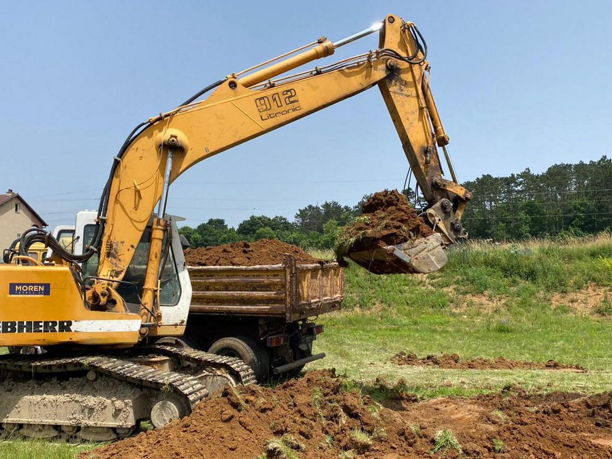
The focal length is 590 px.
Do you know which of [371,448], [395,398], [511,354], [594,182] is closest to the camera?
[371,448]

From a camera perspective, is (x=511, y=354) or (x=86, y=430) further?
(x=511, y=354)

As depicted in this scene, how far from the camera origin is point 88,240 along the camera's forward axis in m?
8.30

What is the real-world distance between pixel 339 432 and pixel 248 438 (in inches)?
35.6

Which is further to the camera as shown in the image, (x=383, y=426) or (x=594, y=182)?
(x=594, y=182)

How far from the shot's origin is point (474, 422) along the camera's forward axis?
6827mm

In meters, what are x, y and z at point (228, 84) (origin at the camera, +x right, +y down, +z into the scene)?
(-0.94, -1.75, 7.21)

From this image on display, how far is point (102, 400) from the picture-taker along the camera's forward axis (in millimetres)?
6213

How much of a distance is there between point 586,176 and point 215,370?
55455 mm

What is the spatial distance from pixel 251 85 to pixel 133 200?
2.01 m

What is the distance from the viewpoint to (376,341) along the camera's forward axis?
14785mm

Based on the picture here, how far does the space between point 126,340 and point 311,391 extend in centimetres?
217

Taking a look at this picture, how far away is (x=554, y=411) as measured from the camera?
7180 millimetres

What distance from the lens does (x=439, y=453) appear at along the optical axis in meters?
5.47

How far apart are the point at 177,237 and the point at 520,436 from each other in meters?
4.49

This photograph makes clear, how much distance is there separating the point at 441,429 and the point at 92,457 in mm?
3482

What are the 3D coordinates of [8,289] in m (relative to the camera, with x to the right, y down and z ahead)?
(-3.09, 0.63, 6.18)

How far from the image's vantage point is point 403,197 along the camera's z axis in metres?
7.57

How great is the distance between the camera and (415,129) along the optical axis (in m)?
7.77

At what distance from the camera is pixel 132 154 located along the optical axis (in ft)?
22.6

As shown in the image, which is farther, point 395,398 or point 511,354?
point 511,354

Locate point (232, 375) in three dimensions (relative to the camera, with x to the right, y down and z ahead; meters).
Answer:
(-0.83, 1.66, 6.75)

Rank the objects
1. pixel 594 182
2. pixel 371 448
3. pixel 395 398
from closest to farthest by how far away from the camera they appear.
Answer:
1. pixel 371 448
2. pixel 395 398
3. pixel 594 182
